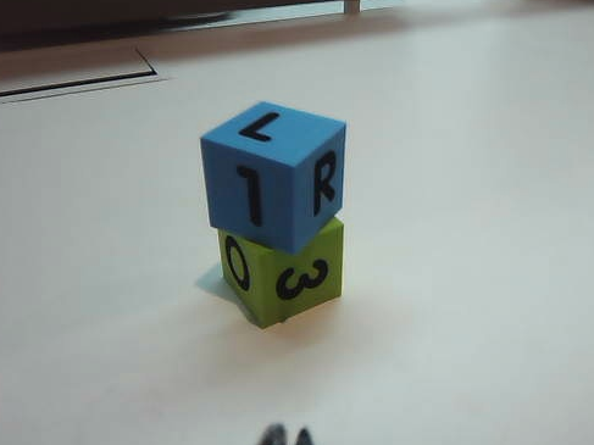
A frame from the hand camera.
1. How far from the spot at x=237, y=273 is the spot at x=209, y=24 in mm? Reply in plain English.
Around 540 millimeters.
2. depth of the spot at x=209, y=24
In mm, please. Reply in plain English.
I'd say 750 millimeters.
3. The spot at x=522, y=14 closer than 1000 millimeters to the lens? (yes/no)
Yes
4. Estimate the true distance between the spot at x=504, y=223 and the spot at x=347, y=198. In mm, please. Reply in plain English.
They're about 111 millimeters apart.
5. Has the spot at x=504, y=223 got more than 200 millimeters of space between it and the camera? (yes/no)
Yes
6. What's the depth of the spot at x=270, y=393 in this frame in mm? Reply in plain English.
Its depth is about 259 millimeters.
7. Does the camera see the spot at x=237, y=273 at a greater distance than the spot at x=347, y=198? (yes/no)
No
